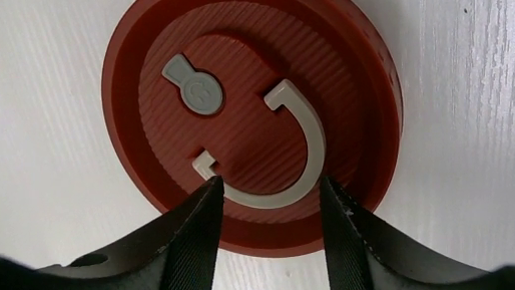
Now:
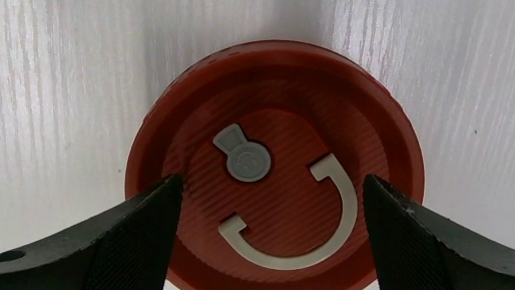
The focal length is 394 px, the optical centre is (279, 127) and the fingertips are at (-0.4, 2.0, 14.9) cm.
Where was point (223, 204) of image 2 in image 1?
[189, 137]
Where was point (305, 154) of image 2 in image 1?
[250, 81]
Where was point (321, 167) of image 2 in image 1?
[274, 94]
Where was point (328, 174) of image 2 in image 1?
[282, 102]
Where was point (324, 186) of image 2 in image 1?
[280, 115]
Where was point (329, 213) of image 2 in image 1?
[293, 147]
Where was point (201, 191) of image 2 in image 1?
[167, 124]
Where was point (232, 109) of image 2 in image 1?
[176, 39]
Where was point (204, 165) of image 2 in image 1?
[163, 98]
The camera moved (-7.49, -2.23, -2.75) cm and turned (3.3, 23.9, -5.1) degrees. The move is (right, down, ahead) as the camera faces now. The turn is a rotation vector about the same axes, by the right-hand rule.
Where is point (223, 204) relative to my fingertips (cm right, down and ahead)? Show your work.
In image 1: (189, 137)
Lens distortion: small
Corrected for the turn = (189, 137) rotated by (-3.3, -23.9, 5.1) degrees = (-18, 146)
Parallax in x = -18 - 223 = -241 px
Pixels from centre = -18 - 279 = -297 px
Depth = (focal length × move right - pixels from centre × move ahead) / parallax = (394 × (-7.49) - (-297) × (-2.75)) / (-241) = (-2951.06 - 816.75) / (-241) = -3767.81 / (-241) = 15.6 cm
Right of the camera = (x - centre x) × depth / focal length = (223 - 279) × 15.6 / 394 = -2.2 cm
Down from the camera = (y - centre y) × depth / focal length = (204 - 127) × 15.6 / 394 = 3.0 cm
Offset = (right, down, depth) - fingertips = (-2.2, 3.0, 15.6) - (-0.4, 2.0, 14.9) = (-1.8, 1.0, 0.7) cm
Between the fingers? maybe
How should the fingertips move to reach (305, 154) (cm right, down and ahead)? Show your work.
In image 1: (250, 81)
Lens distortion: small
Corrected for the turn = (250, 81) rotated by (-3.3, -23.9, 5.1) degrees = (73, 89)
Parallax in x = 73 - 305 = -232 px
Pixels from centre = 73 - 279 = -206 px
Depth = (focal length × move right - pixels from centre × move ahead) / parallax = (394 × (-7.49) - (-206) × (-2.75)) / (-232) = (-2951.06 - 566.5) / (-232) = -3517.56 / (-232) = 15.2 cm
Right of the camera = (x - centre x) × depth / focal length = (305 - 279) × 15.2 / 394 = 1.0 cm
Down from the camera = (y - centre y) × depth / focal length = (154 - 127) × 15.2 / 394 = 1.0 cm
Offset = (right, down, depth) - fingertips = (1.0, 1.0, 15.2) - (-0.4, 2.0, 14.9) = (1.4, -1.0, 0.3) cm
Between the fingers? maybe
